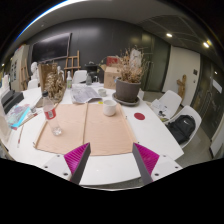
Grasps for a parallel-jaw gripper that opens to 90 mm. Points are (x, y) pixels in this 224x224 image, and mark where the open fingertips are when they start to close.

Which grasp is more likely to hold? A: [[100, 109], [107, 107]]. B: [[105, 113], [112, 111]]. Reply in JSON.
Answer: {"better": "A", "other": "misses"}

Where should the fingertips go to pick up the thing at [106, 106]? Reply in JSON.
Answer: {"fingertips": [[102, 108], [116, 109]]}

